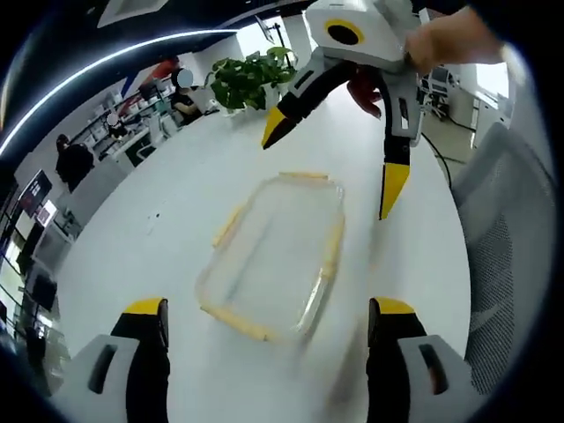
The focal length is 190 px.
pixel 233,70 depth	51cm.
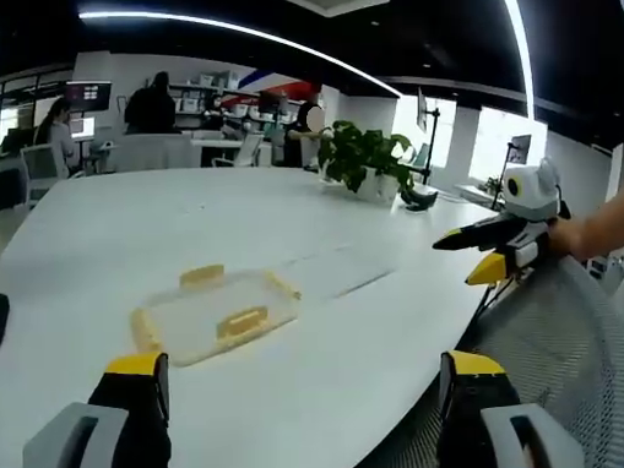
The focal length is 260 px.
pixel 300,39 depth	357cm.
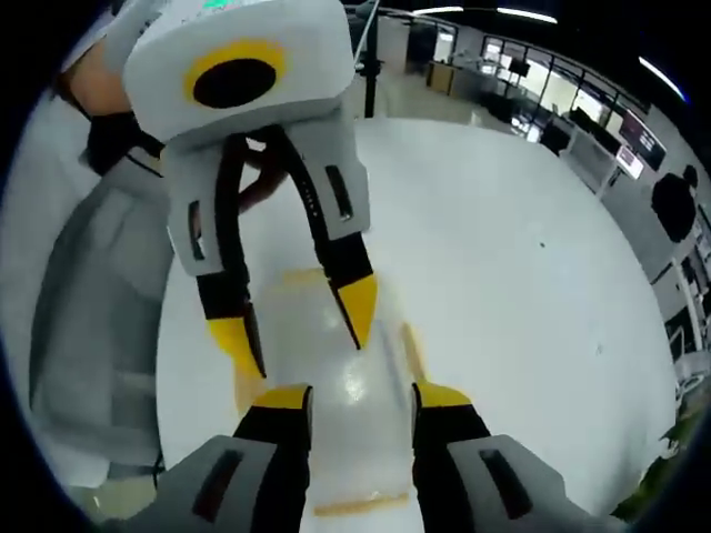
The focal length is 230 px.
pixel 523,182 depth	43cm.
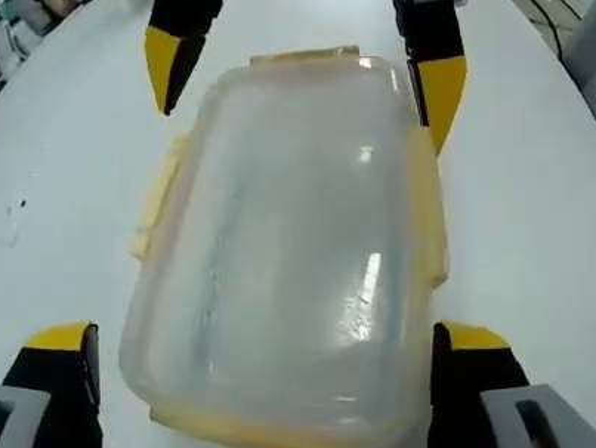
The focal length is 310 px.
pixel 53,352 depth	9cm.
